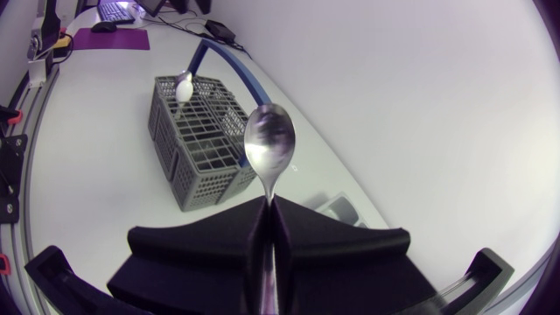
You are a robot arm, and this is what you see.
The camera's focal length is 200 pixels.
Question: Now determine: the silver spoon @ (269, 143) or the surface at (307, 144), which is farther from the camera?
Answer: the surface at (307, 144)

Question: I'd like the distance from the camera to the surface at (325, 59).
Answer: approx. 28.5 inches

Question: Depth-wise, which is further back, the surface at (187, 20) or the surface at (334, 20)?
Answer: the surface at (187, 20)

